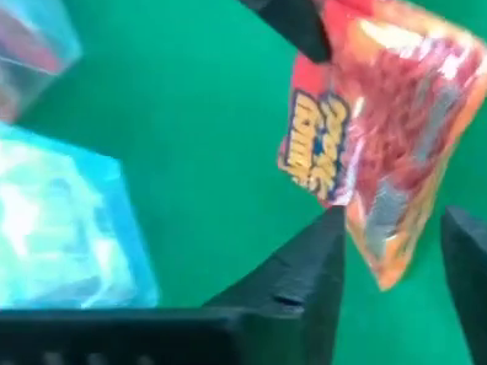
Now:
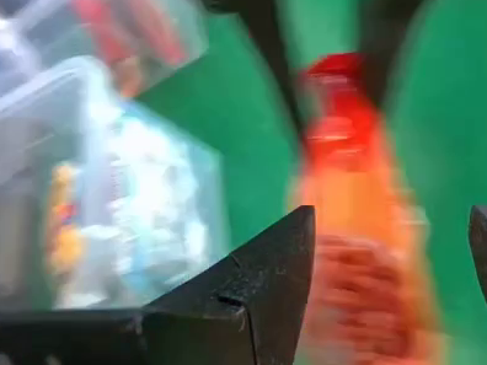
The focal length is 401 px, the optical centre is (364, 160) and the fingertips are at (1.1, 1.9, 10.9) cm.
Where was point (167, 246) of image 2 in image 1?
[60, 269]
